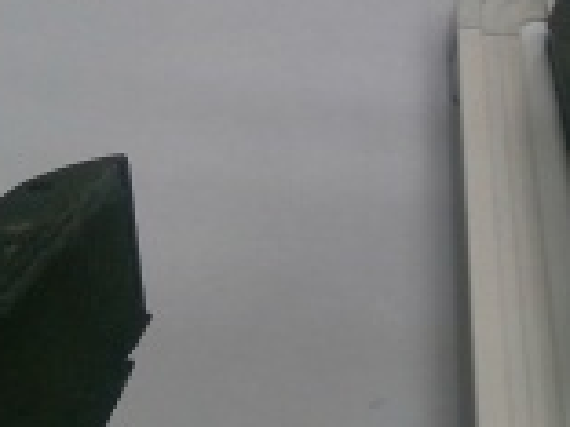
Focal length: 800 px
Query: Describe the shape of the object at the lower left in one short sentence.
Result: It is angular, with a pointed top corner and a notch in its right side.
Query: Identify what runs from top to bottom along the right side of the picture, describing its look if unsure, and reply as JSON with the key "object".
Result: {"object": "off-white ridged strip"}
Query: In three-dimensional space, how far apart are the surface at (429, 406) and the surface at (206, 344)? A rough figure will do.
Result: About 45 millimeters
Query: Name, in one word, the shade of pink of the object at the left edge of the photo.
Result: Green
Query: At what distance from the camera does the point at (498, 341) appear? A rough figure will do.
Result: About 153 millimeters
